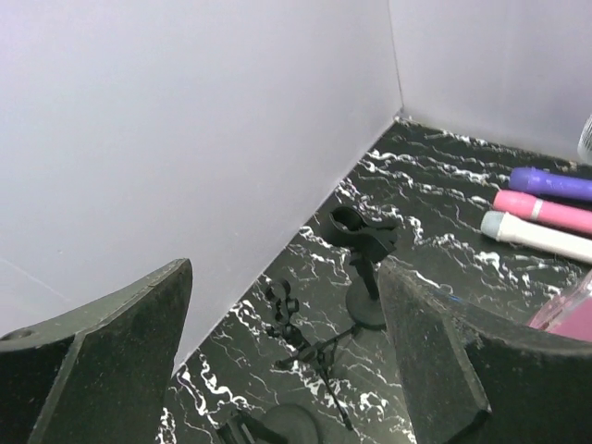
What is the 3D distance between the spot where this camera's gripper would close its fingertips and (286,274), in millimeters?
608

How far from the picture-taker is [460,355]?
3.17 inches

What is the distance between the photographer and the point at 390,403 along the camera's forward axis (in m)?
0.545

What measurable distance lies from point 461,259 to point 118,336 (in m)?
0.651

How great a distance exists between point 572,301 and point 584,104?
1.383ft

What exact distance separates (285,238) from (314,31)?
0.406 meters

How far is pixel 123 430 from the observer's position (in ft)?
0.295

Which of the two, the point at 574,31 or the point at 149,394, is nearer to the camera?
the point at 149,394

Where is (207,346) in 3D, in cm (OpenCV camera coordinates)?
(-16.1, 24.0, 71.6)

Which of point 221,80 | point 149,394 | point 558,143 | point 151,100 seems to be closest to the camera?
point 149,394

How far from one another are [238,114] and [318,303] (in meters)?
0.371

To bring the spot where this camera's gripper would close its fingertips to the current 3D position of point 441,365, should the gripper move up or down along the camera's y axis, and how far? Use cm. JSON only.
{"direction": "down", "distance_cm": 1.7}

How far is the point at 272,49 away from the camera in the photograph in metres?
0.595

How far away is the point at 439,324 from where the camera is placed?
3.58 inches

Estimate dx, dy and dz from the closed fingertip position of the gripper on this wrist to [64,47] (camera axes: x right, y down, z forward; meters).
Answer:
(-0.253, -0.219, 0.257)

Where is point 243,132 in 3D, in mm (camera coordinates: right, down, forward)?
(-77, -157, 618)

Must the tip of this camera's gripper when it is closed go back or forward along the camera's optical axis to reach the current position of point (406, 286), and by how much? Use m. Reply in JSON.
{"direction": "back", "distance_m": 0.033}

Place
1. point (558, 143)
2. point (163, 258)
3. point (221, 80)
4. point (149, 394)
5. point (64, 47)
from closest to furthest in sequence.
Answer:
point (149, 394)
point (64, 47)
point (221, 80)
point (163, 258)
point (558, 143)

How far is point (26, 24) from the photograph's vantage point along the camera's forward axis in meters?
0.378

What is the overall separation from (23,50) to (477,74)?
744mm

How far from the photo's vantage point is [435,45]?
2.394 ft

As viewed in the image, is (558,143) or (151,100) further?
(558,143)

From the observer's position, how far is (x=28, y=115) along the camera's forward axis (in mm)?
406

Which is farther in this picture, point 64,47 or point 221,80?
point 221,80

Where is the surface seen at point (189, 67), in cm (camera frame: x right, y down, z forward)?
(-14.2, -22.5, 51.3)

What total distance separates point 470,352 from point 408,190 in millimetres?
729

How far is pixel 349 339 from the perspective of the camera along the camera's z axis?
625 millimetres
